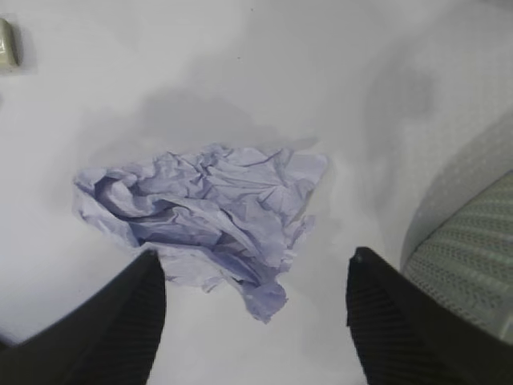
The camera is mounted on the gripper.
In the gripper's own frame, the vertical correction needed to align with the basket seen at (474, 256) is 36 mm down.
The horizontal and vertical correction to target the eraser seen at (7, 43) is 116 mm left and 53 mm up.
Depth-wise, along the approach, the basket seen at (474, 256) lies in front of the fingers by 50 mm.
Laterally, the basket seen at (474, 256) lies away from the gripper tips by 102 mm right.
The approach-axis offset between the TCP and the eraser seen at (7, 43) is 102 mm.
